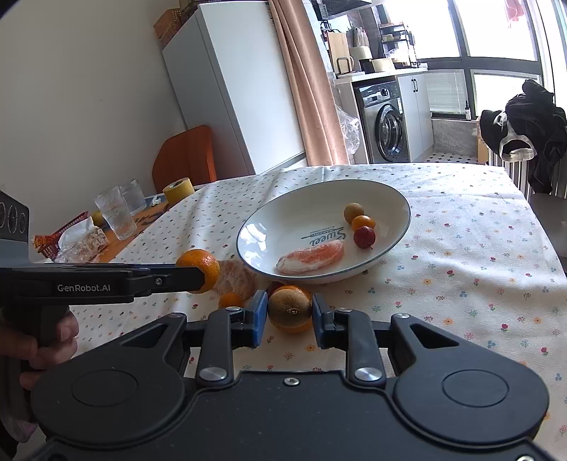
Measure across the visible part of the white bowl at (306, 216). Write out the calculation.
Actual size ≈ 19.4 cm
Edges: (239, 255), (409, 210)
Size in pixels = √((409 − 239)² + (255 − 210)²) = 176 px
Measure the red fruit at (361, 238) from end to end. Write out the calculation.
Actual size ≈ 2.4 cm
Edges: (354, 242), (374, 232)
Size in pixels = √((374 − 354)² + (242 − 232)²) = 22 px
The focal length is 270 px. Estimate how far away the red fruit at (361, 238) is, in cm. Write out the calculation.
Depth = focal length × actual size / size in pixels = 270 × 2.4 / 22 = 29.5 cm
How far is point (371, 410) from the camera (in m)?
0.04
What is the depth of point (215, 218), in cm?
48.8
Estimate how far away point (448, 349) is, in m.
0.06
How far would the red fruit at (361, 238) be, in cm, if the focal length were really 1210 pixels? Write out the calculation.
Depth = focal length × actual size / size in pixels = 1210 × 2.4 / 22 = 132.0 cm
